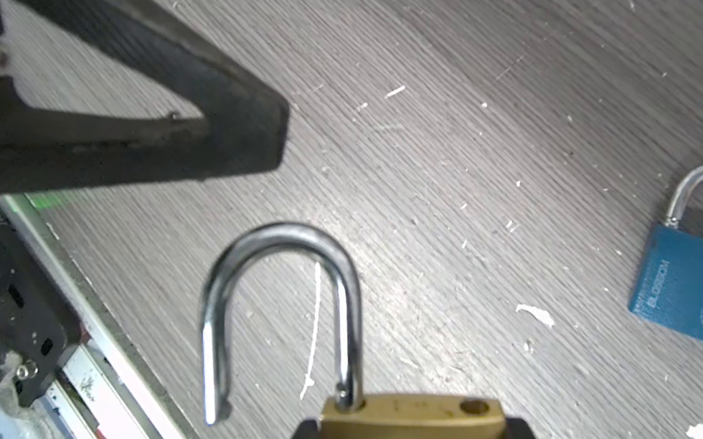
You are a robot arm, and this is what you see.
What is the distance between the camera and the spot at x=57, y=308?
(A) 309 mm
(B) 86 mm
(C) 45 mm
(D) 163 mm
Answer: (A)
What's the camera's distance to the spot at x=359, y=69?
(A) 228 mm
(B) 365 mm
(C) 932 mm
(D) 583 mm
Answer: (A)
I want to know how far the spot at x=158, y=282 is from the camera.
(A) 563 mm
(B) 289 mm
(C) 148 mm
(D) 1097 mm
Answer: (B)
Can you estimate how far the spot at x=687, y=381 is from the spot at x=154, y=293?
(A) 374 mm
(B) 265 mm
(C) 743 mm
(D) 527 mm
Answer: (B)
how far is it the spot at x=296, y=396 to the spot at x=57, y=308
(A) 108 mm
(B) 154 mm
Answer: (B)
